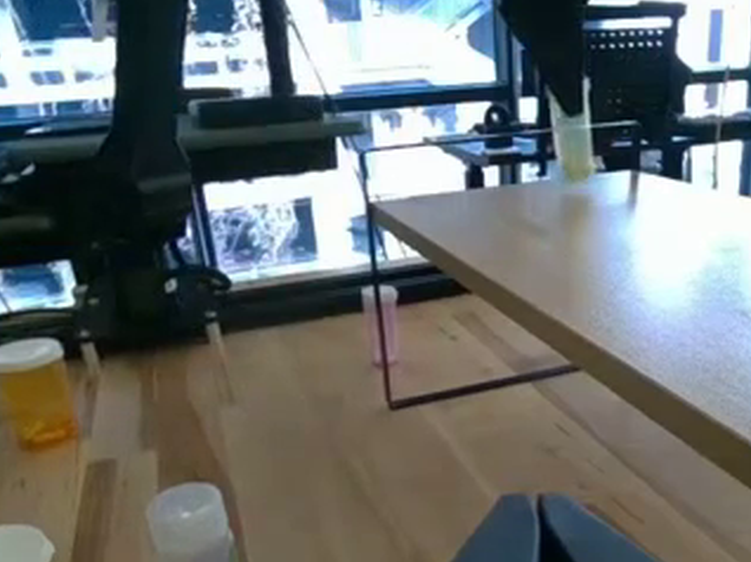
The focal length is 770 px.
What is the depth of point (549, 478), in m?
0.454
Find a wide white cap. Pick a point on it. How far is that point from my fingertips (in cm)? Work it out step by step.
Where the fingertips would meet: pixel (546, 524), depth ≈ 10.9 cm
Wide white cap: pixel (185, 511), depth ≈ 32.4 cm
Ahead = object depth - fingertip depth = 32.4 - 10.9 = 21.5 cm
Right of the fingertips ≈ -13.3 cm
Down from the fingertips ≈ 3.1 cm
Total distance = √(ahead² + right² + down²) = √(21.5² + (-13.3)² + 3.1²) = 25.5 cm
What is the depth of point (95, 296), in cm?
69.7
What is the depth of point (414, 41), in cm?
359.6
